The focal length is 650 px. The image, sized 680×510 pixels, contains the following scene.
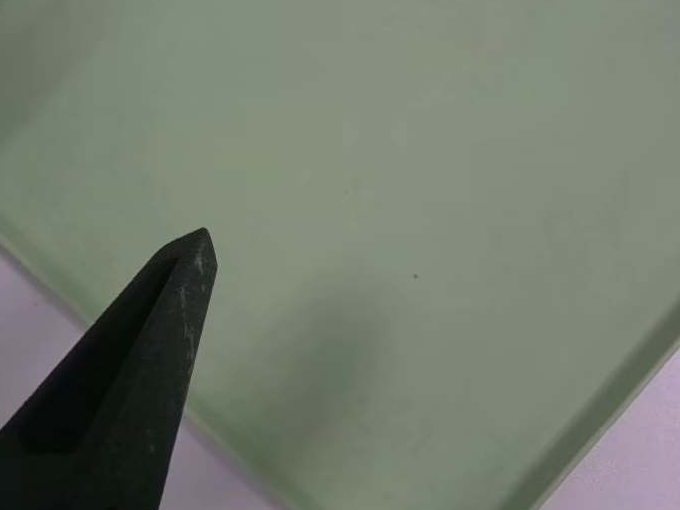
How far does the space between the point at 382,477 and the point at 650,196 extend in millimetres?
146

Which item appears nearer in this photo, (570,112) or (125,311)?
(125,311)

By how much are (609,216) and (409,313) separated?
8.5 cm

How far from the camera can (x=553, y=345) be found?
0.769 ft

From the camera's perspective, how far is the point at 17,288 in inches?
9.63

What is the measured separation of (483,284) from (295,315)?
7.0 cm

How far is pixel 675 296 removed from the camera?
234 millimetres

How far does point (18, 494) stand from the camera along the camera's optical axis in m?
0.072

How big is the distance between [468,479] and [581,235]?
100mm

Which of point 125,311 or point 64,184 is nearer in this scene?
point 125,311

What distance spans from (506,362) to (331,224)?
8.2cm

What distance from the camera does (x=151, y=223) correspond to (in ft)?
0.795

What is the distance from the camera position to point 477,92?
243 mm

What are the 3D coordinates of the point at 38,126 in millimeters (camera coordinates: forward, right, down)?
(246, -107, -46)

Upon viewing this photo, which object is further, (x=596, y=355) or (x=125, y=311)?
(x=596, y=355)

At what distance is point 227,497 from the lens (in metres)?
0.236

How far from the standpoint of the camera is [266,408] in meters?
0.236

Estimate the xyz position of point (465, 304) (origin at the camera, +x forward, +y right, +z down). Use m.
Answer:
(0.237, 0.047, 0.018)

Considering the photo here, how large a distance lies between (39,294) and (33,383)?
0.104ft

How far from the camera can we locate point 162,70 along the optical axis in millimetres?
247

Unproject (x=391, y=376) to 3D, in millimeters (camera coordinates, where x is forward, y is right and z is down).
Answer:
(235, 19, 45)
